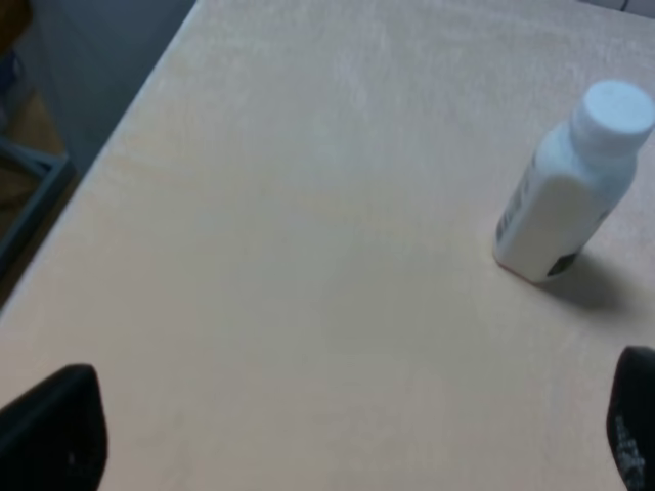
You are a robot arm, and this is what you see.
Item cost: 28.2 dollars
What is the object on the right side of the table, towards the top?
A white bottle with a cap
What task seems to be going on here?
Probably reaching to pick something up
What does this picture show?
A small white bottle with a white cap stands on a pale tabletop, with the dark tips of a gripper at the lower corners.
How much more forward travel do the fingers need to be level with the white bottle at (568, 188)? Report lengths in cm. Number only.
23.8
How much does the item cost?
28.2 dollars
